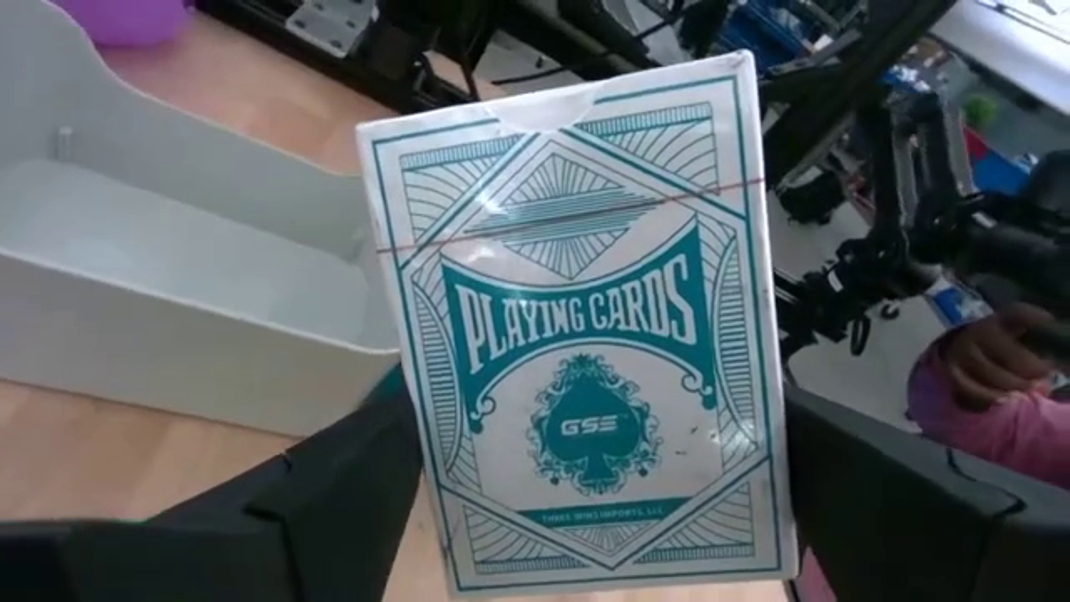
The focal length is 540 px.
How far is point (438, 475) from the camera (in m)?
0.10
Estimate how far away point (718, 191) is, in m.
0.09
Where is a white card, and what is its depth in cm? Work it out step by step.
Position in the image: (570, 198)
Endpoints: (407, 380), (773, 313)
Size in pixels = √((773 − 407)² + (380 − 313)²) = 372 px
Physical size ≈ 6.3 cm
Distance from the camera = focal length × physical size ÷ size in pixels = 540 × 6.3 ÷ 372 = 9.1 cm
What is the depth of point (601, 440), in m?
0.09
